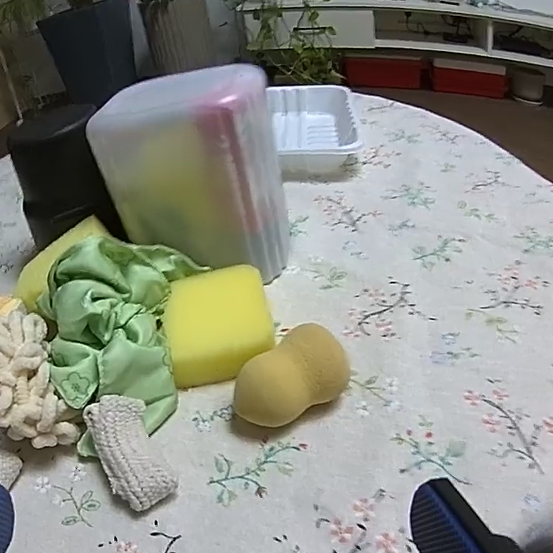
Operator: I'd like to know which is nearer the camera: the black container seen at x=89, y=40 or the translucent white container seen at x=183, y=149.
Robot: The translucent white container.
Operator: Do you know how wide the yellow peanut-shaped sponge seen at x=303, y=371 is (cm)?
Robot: About 3.2 centimetres.
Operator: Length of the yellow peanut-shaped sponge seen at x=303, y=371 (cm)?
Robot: About 5.7 centimetres.
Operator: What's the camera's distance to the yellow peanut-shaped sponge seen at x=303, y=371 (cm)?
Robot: About 21.7 centimetres.
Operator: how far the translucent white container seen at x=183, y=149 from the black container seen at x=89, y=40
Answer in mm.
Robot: About 1949 millimetres.
